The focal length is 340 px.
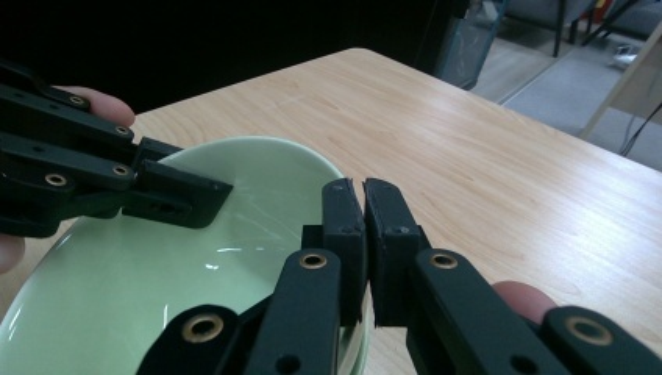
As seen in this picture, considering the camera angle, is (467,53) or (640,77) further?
(467,53)

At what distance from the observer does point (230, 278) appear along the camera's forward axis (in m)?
0.171

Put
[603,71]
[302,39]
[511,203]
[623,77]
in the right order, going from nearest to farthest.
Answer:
[511,203], [302,39], [623,77], [603,71]

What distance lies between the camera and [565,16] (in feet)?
8.414

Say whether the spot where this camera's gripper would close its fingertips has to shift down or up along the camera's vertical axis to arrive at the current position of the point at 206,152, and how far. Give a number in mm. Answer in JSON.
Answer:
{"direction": "up", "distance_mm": 21}

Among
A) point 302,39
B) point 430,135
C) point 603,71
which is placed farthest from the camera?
point 603,71

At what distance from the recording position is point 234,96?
1.354ft

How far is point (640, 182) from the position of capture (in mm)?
363

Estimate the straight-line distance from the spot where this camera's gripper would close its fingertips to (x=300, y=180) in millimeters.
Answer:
42

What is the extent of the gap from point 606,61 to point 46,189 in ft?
11.678

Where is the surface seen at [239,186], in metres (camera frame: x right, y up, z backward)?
(-0.043, 0.000, -0.162)

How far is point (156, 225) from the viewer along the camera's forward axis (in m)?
0.151

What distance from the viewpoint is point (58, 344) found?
0.340 feet

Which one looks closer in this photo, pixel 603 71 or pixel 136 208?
pixel 136 208

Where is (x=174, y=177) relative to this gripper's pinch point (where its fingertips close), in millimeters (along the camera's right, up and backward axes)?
(-65, 10, -11)

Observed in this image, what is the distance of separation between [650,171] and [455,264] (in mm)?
460

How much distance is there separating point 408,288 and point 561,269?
0.834 ft

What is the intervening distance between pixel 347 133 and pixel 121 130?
25.9 centimetres

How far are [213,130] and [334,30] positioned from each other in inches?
42.41

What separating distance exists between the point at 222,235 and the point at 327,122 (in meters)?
0.246

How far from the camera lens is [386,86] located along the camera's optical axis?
1.555 feet

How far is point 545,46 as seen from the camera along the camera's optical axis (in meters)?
2.795

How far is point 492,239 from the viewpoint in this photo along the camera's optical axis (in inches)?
11.00

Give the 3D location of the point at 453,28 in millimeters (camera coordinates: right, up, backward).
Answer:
(479, 614, -1310)

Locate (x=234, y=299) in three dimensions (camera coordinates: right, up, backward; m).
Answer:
(-0.048, -0.056, -0.169)

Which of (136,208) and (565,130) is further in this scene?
(565,130)

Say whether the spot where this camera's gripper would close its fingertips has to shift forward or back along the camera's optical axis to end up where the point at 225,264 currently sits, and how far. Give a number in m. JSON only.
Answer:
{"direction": "forward", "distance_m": 0.059}
